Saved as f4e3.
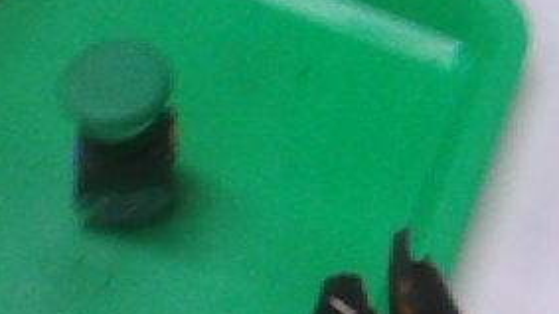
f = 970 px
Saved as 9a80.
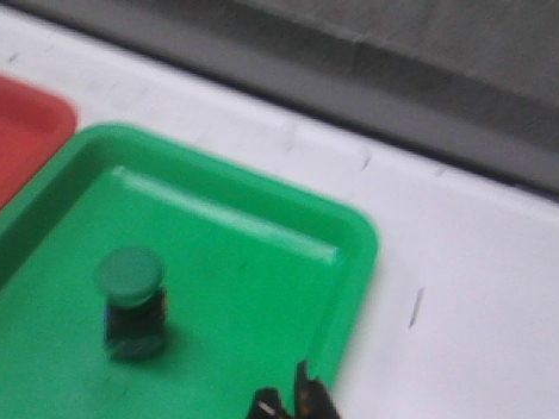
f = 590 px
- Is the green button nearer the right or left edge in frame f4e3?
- left
